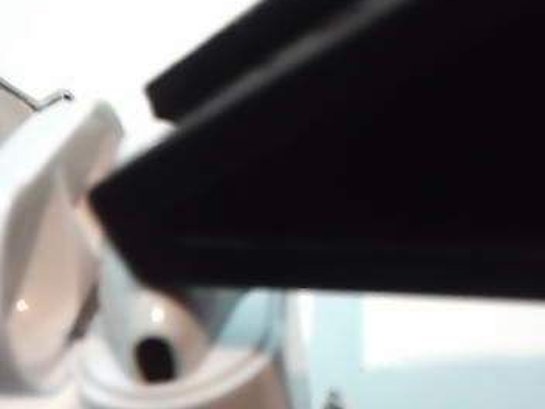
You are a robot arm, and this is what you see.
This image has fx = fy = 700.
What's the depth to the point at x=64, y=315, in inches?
2.7 in
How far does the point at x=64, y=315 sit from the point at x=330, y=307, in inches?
8.1 in
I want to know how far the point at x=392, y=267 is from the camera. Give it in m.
0.061 m
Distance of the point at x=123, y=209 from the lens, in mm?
66 mm
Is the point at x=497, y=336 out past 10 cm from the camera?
yes
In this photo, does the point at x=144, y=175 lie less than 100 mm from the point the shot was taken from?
yes
